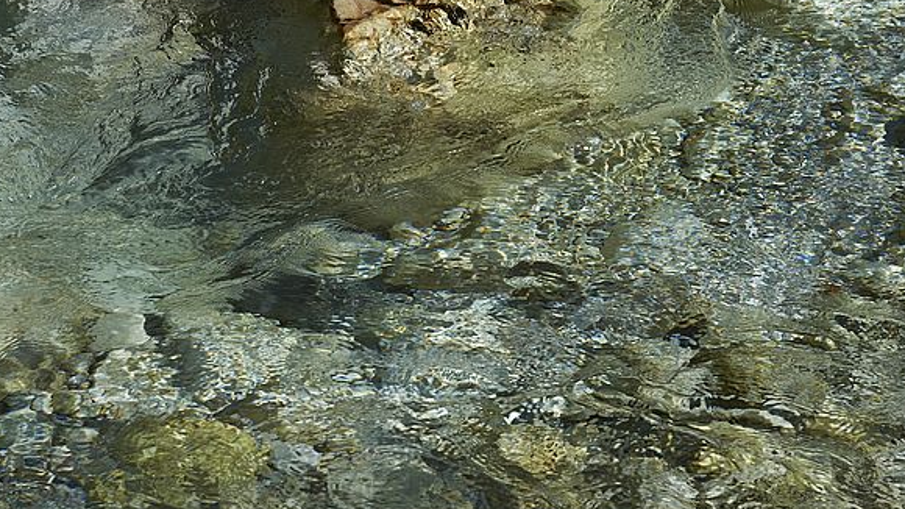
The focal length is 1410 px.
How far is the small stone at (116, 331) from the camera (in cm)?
298.8
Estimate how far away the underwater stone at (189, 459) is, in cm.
265.6
